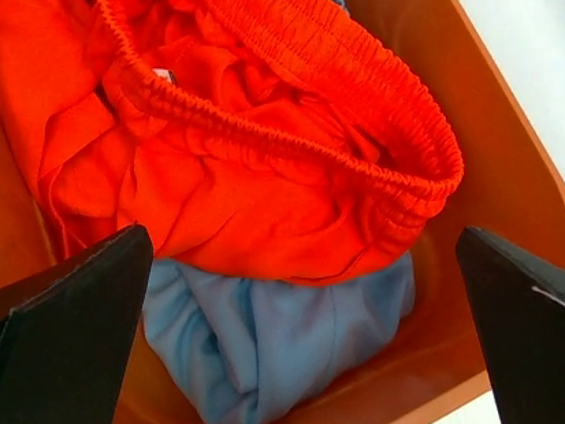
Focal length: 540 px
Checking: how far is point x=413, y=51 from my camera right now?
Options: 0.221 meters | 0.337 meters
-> 0.337 meters
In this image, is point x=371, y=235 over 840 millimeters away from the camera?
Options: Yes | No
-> No
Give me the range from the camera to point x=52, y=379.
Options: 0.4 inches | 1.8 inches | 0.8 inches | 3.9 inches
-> 3.9 inches
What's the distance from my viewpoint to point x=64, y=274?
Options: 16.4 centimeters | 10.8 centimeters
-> 10.8 centimeters
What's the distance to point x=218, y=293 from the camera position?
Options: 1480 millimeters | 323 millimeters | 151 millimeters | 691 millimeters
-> 323 millimeters
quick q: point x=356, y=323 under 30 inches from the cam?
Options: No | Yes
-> Yes
